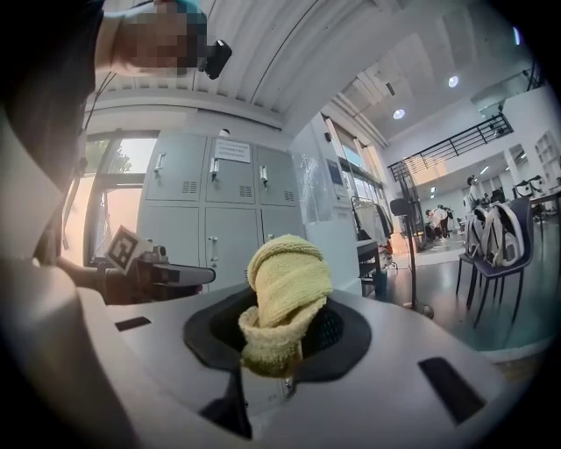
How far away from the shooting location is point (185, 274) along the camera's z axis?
16.0 cm

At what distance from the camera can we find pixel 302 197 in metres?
1.008

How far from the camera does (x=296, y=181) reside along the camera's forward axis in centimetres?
92.9

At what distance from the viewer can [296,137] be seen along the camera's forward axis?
1.781m

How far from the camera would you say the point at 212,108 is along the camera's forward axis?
1125 mm

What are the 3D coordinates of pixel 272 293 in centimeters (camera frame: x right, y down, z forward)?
(-0.4, 3.6, 6.2)

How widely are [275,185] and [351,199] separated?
190.4cm

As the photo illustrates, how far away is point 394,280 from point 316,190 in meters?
2.172

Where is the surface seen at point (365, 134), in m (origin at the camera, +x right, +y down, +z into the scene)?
(3.157, -3.262, 3.924)

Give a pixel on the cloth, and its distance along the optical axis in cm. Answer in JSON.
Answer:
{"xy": [286, 289], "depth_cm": 6.1}

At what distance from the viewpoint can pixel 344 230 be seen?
3.354 ft

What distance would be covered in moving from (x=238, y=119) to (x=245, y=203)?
133.2cm

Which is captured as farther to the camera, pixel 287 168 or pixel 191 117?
pixel 191 117

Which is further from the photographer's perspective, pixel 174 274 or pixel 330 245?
pixel 330 245

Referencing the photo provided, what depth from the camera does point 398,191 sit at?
13.187 ft

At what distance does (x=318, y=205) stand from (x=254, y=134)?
112.5 centimetres

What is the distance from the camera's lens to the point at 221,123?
3.949ft

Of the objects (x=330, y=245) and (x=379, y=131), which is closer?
(x=330, y=245)
